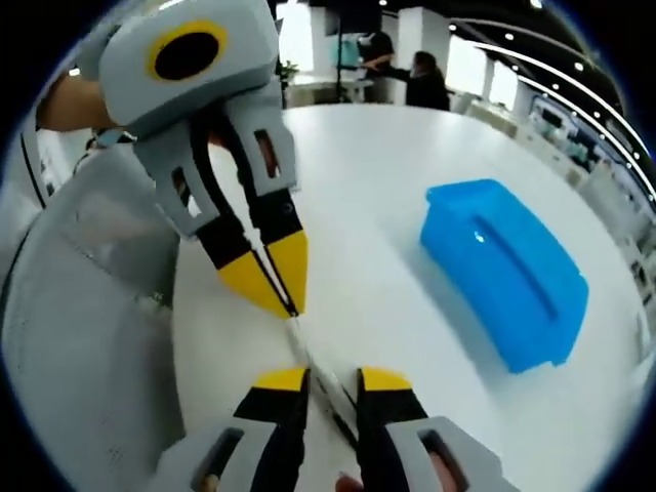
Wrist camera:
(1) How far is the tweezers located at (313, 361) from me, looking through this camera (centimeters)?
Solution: Approx. 12.9cm
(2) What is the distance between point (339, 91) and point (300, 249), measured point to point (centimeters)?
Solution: Approx. 193.9cm
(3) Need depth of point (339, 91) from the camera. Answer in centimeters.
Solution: Approx. 142.6cm
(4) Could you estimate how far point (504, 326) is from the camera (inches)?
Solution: Approx. 4.5in
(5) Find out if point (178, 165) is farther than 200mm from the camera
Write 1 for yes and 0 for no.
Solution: 0
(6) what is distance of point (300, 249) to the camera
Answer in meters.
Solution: Approx. 0.112m
